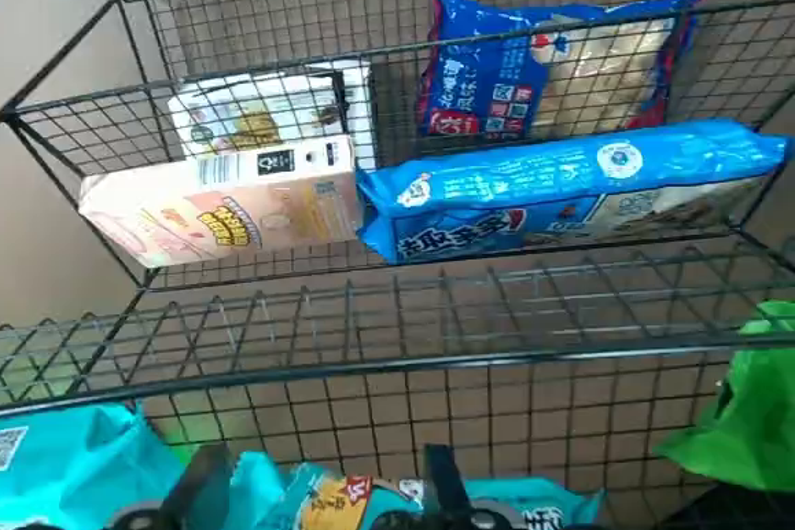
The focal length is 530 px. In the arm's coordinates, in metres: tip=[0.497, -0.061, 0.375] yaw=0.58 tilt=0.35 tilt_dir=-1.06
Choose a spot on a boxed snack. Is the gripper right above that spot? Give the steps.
Boxed snack: at (278, 197)
Going straight down, the gripper lands at: (328, 464)
Error right in the image ≈ -0.040 m
Error up in the image ≈ 0.026 m
Image right, in the arm's axes = (cos(yaw), sin(yaw)) = (cos(0.58), sin(0.58)) = (0.836, 0.548)
Image up, in the arm's axes = (-sin(yaw), cos(yaw)) = (-0.548, 0.836)
Move = error right × image right + error up × image up = -0.040 × (0.836, 0.548) + 0.026 × (-0.548, 0.836) = (-0.048, 0.000) m
New position = tip + move = (0.497, -0.061) + (-0.048, 0.000) = (0.449, -0.061) m
Length of the move = √((-0.048)² + 0.000²) = 0.048 m
Lined up (within 0.02 m)? 0.048 ≥ 0.02, so no
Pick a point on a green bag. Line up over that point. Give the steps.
Green bag: at (742, 441)
Going straight down, the gripper lands at: (328, 464)
Error right in the image ≈ 0.109 m
Error up in the image ≈ 0.018 m
Image right, in the arm's axes = (cos(yaw), sin(yaw)) = (cos(0.58), sin(0.58)) = (0.836, 0.548)
Image up, in the arm's axes = (-sin(yaw), cos(yaw)) = (-0.548, 0.836)
Move = error right × image right + error up × image up = 0.109 × (0.836, 0.548) + 0.018 × (-0.548, 0.836) = (0.081, 0.075) m
New position = tip + move = (0.497, -0.061) + (0.081, 0.075) = (0.578, 0.014) m
Length of the move = √(0.081² + 0.075²) = 0.110 m
Lined up to begin with (within 0.02 m)? 0.110 ≥ 0.02, so no
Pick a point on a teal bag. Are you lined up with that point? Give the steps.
Teal bag: at (63, 468)
Going straight down, the gripper lands at: (328, 464)
Error right in the image ≈ -0.083 m
Error up in the image ≈ -0.006 m
Image right, in the arm's axes = (cos(yaw), sin(yaw)) = (cos(0.58), sin(0.58)) = (0.836, 0.548)
Image up, in the arm's axes = (-sin(yaw), cos(yaw)) = (-0.548, 0.836)
Move = error right × image right + error up × image up = -0.083 × (0.836, 0.548) + (-0.006) × (-0.548, 0.836) = (-0.066, -0.051) m
New position = tip + move = (0.497, -0.061) + (-0.066, -0.051) = (0.431, -0.112) m
Length of the move = √((-0.066)² + (-0.051)²) = 0.083 m
Lined up (within 0.02 m)? 0.083 ≥ 0.02, so no
